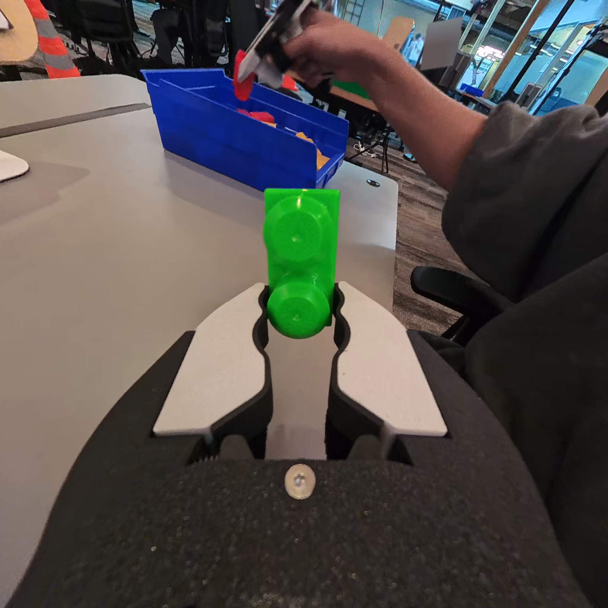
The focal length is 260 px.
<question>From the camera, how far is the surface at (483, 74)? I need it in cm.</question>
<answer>474.5 centimetres</answer>
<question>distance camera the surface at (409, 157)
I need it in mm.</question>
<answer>3533 millimetres</answer>
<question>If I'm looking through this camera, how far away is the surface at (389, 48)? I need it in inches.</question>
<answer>14.2 inches</answer>
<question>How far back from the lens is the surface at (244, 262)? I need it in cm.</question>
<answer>31.3 centimetres</answer>
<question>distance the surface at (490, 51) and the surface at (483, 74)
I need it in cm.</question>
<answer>37.6 centimetres</answer>
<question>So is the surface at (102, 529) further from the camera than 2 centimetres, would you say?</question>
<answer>yes</answer>
